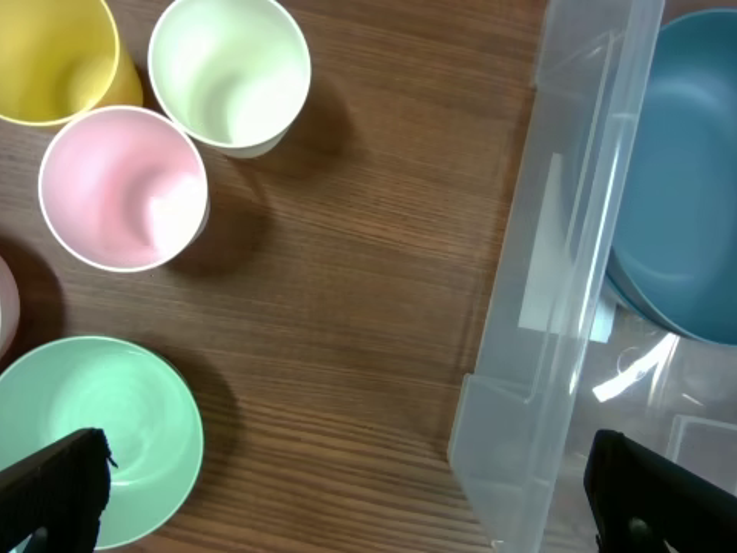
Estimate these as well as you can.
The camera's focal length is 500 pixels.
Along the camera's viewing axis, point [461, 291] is 345 millimetres out.
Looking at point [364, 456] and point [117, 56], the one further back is point [364, 456].
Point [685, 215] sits 364 millimetres from the camera.
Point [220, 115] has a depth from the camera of 312 millimetres.
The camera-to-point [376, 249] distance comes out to 334 millimetres.
